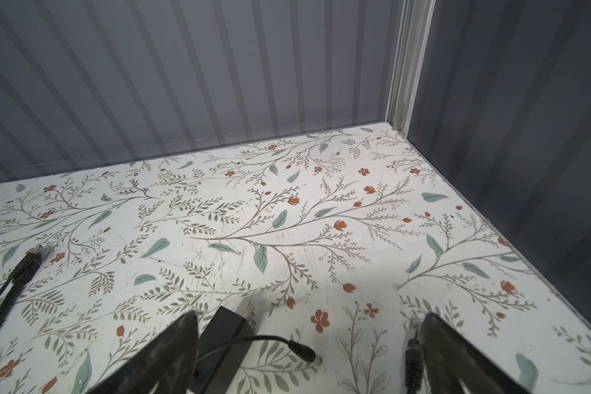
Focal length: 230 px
Seen from the hand camera, aiming at the small black power adapter located at 215,369 calls for a shift down.
